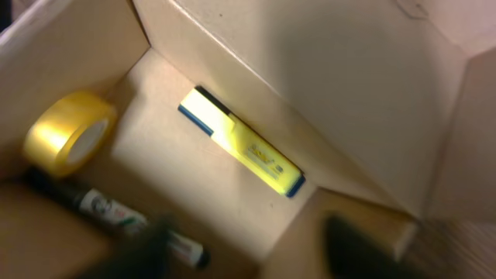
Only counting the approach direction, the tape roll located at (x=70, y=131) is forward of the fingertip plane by 6 cm.
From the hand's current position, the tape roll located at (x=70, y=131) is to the left.
